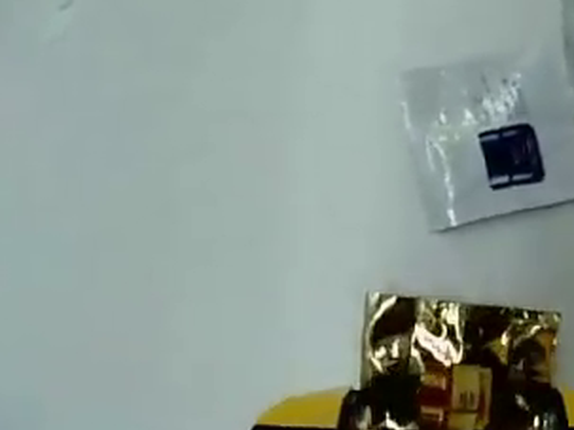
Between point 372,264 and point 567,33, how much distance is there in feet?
0.41

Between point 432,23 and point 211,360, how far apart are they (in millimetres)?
168

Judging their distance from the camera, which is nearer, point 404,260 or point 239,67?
point 404,260

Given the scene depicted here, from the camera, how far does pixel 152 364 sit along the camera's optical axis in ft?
0.57

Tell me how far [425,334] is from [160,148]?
0.15 metres

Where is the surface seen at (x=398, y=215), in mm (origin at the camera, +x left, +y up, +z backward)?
(-40, 0, -139)

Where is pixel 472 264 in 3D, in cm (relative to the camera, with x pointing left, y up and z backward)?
(-6.2, -1.7, -12.5)

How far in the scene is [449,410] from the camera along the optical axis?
11.1cm

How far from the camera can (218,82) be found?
0.18 meters

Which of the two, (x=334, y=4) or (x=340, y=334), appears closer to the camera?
(x=340, y=334)

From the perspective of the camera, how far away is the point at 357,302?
0.458 ft

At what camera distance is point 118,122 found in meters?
0.21

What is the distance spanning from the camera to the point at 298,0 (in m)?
0.18

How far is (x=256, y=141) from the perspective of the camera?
0.17m

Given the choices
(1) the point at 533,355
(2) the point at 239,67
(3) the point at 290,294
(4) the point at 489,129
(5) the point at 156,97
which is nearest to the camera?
(1) the point at 533,355

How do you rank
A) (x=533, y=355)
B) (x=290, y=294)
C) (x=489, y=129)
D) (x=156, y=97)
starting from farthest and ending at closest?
(x=156, y=97) > (x=290, y=294) > (x=489, y=129) > (x=533, y=355)

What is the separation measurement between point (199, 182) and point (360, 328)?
9.3 centimetres

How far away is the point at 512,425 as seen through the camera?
0.10m

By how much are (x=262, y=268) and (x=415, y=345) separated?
66mm

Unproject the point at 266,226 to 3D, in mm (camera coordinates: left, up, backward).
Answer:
(8, -4, -160)

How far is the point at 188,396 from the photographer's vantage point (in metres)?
0.16

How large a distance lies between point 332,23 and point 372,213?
89 millimetres

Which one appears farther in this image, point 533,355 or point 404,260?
point 404,260
